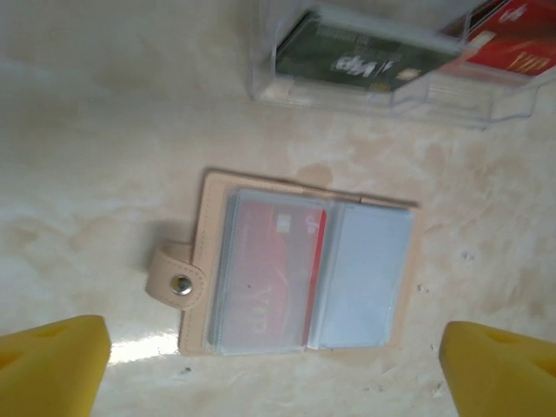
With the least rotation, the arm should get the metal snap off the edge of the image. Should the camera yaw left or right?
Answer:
right
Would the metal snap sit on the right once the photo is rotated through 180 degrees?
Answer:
yes
